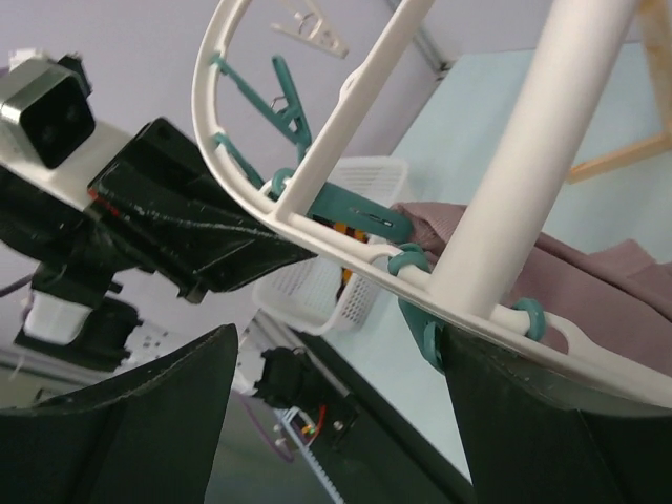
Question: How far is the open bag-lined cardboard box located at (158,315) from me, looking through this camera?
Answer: I can't see the open bag-lined cardboard box here.

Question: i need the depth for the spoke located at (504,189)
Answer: 12.5 cm

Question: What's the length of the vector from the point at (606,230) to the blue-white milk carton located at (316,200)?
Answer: There isn't a blue-white milk carton in this view.

